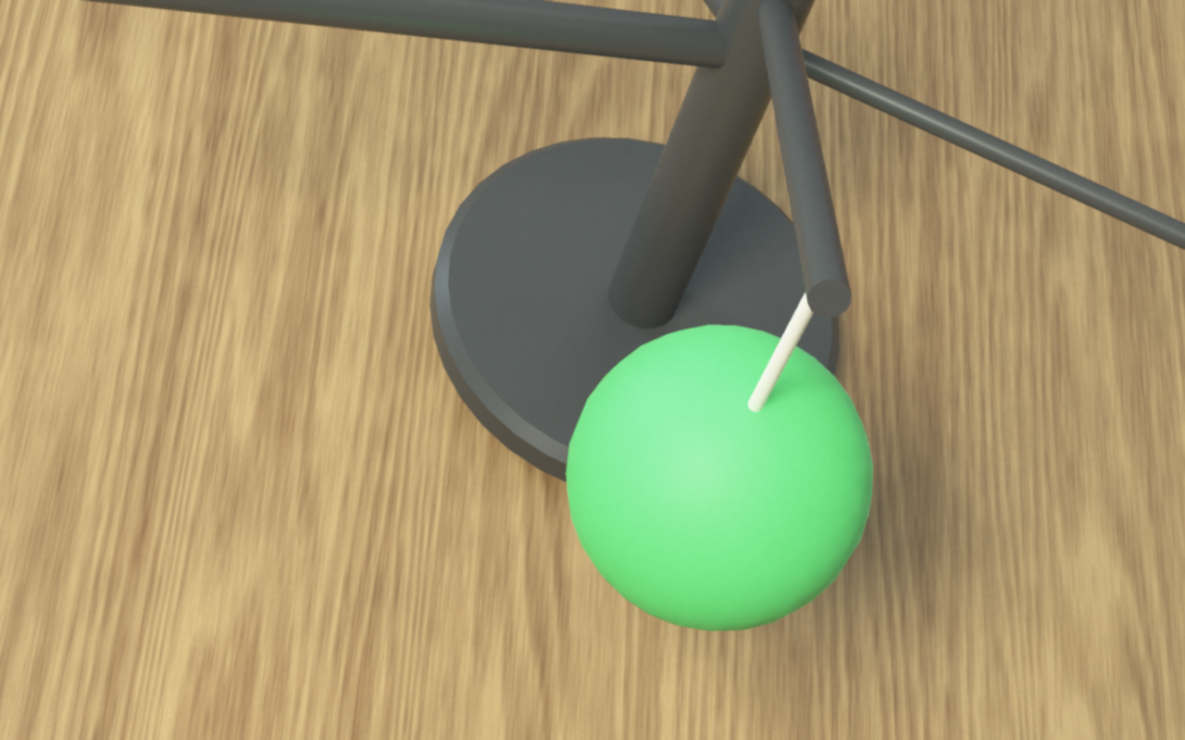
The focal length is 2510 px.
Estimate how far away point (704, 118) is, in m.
0.579
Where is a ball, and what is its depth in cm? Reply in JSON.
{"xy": [718, 480], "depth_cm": 48.2}
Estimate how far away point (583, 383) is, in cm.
63.7
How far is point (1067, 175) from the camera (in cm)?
56.0
